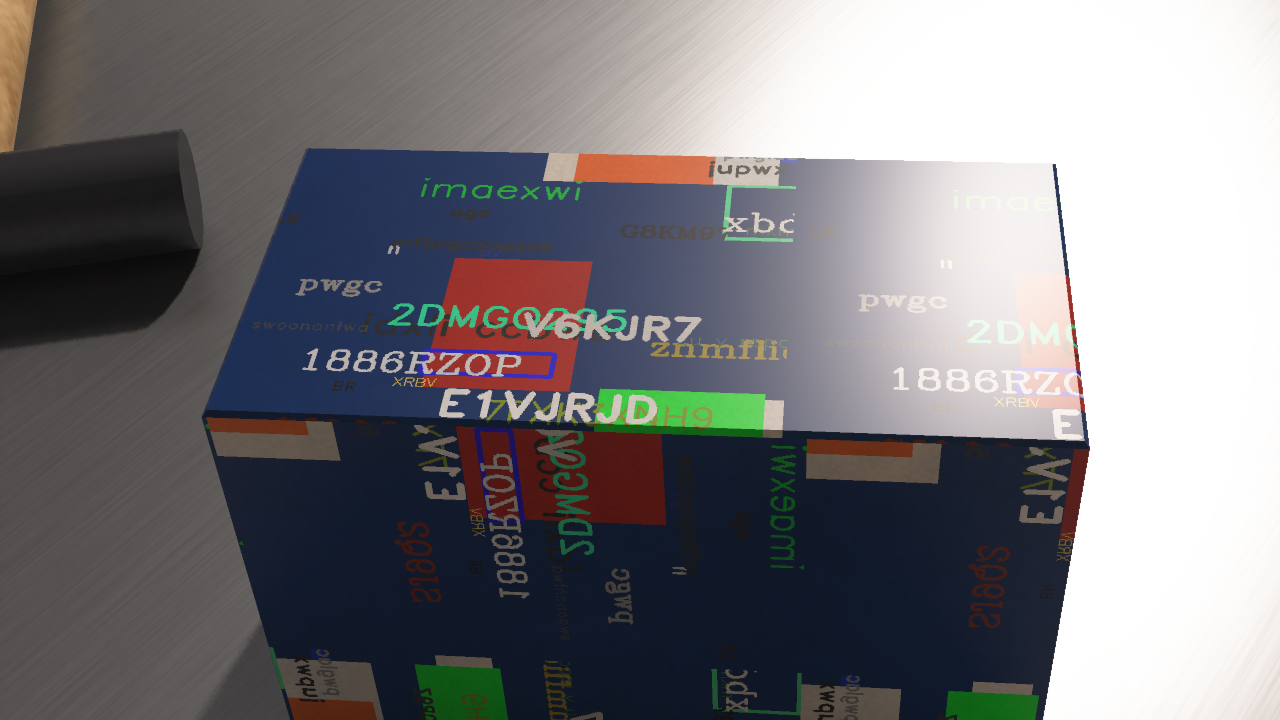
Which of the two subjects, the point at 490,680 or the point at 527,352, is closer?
the point at 527,352

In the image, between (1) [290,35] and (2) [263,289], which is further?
(1) [290,35]

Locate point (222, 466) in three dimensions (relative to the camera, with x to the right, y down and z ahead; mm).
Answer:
(-62, 16, 271)

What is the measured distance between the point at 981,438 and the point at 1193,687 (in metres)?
0.09

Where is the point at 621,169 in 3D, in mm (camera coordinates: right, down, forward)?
(-3, -32, 303)

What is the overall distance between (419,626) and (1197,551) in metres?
0.14

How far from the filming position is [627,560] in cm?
27.7

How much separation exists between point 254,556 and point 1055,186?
141 millimetres

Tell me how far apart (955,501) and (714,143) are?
0.621ft

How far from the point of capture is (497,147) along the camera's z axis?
0.44 meters

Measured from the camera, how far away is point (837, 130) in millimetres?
436

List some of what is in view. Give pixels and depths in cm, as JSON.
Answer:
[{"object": "box", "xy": [657, 437], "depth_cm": 25.8}]

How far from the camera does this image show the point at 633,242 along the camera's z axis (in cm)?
28.8

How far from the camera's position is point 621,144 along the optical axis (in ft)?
1.43

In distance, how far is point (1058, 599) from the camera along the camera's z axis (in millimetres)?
273

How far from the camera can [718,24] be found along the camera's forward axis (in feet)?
1.55

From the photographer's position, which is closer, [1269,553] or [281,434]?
[281,434]

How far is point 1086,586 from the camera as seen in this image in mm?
329
